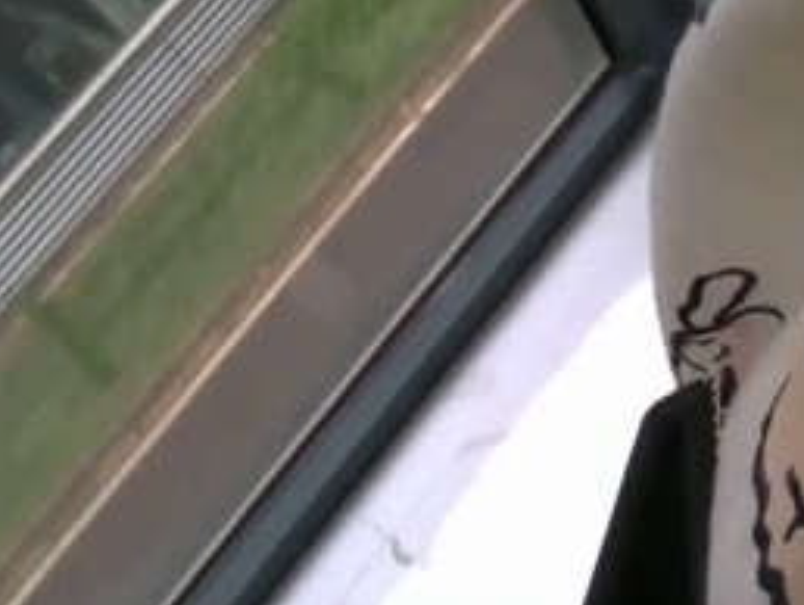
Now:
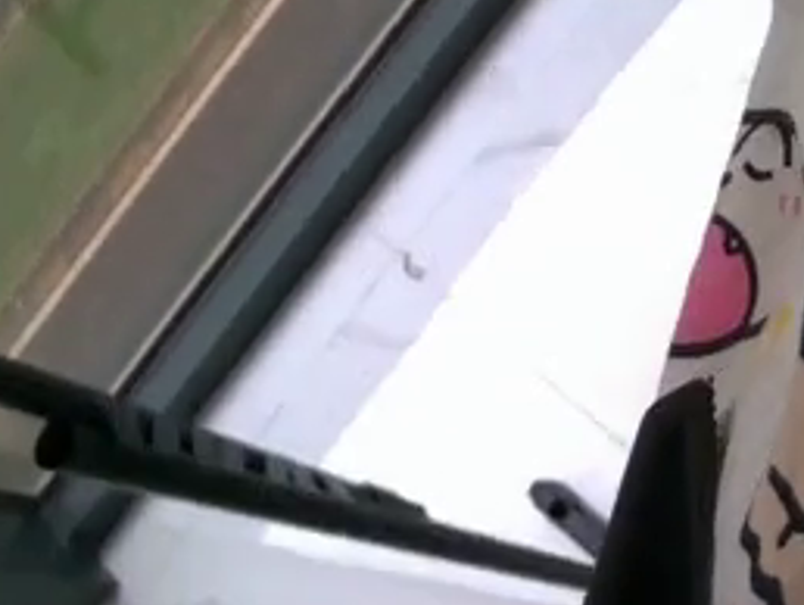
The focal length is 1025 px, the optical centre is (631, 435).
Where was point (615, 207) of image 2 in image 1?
[581, 484]
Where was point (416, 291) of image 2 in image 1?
[403, 575]
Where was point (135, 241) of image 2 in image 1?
[127, 532]
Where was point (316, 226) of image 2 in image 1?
[299, 510]
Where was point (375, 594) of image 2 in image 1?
out of view
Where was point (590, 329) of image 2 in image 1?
[560, 599]
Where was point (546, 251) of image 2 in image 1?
[517, 527]
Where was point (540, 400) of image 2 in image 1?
out of view
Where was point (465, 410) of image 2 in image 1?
out of view
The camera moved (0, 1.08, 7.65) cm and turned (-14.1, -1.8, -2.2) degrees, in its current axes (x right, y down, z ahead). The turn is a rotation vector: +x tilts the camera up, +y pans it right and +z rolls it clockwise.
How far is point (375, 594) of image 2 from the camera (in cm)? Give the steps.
In image 1: out of view, so can't triangulate
Depth ~ 120.3 cm
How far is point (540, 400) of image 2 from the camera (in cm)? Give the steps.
In image 1: out of view, so can't triangulate
Depth ~ 120.3 cm
